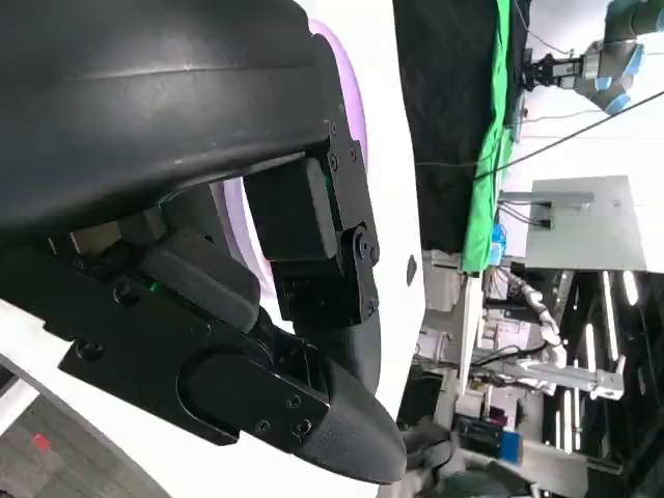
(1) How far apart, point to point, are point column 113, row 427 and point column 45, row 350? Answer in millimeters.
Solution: 53 millimetres.
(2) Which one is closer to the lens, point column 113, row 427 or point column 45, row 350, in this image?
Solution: Point column 45, row 350.
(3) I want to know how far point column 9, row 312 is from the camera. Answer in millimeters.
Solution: 161 millimetres.
